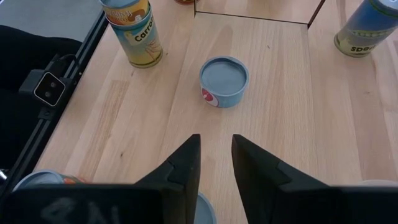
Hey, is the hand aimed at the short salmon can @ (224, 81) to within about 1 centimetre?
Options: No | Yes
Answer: No
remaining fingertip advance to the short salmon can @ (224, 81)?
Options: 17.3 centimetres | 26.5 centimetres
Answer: 17.3 centimetres
